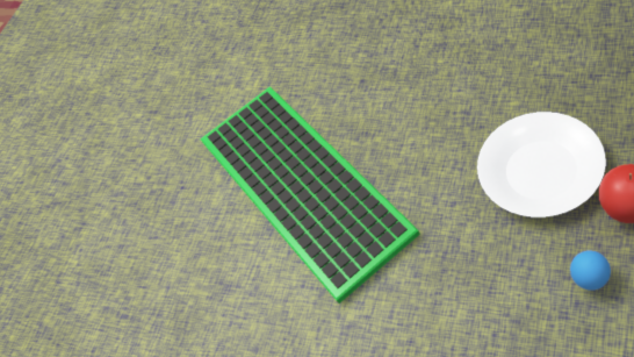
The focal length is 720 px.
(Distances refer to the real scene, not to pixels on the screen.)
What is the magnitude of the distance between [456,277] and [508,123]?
0.704ft

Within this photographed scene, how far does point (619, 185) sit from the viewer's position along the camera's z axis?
2.503 feet

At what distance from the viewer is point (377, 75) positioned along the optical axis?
1.05 m

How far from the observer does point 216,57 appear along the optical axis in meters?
1.19

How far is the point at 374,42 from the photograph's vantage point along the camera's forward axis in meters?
1.09

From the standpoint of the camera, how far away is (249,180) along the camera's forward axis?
1002 mm

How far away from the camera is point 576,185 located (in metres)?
0.84

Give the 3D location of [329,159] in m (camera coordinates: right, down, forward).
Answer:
(0.017, -0.025, 0.975)

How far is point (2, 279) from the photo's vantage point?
1.07 m

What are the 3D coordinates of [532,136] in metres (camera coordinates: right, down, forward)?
(0.276, -0.053, 0.898)

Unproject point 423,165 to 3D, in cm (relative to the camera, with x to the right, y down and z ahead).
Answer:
(14.0, -1.7, 94.0)

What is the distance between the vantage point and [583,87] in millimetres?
922

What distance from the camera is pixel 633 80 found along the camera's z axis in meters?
0.90
